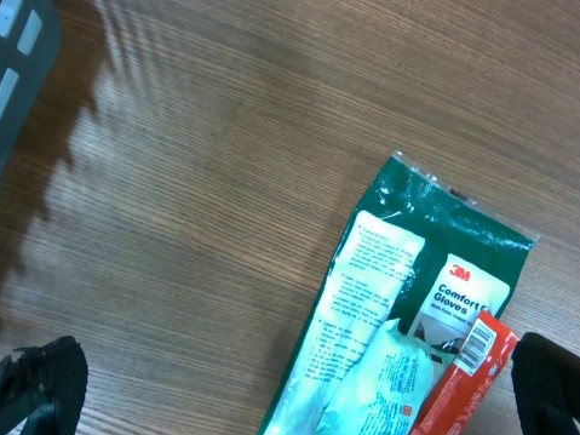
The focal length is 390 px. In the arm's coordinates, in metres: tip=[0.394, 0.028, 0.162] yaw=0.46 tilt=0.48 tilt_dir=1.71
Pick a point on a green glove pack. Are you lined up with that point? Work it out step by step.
Green glove pack: at (405, 327)
Spot straight below the gripper: (265, 268)
Error right in the picture ≈ 0.095 m
Error up in the picture ≈ -0.042 m
Picture right, in the arm's axes = (cos(yaw), sin(yaw)) = (cos(0.46), sin(0.46)) = (0.896, 0.444)
Picture up, in the arm's axes = (-sin(yaw), cos(yaw)) = (-0.444, 0.896)
Move = error right × picture right + error up × picture up = 0.095 × (0.896, 0.444) + (-0.042) × (-0.444, 0.896) = (0.104, 0.005) m
Target = tip + move = (0.394, 0.028) + (0.104, 0.005) = (0.498, 0.033) m
Length of the move = √(0.104² + 0.005²) = 0.104 m
Lined up (within 0.02 m)? 0.104 ≥ 0.02, so no
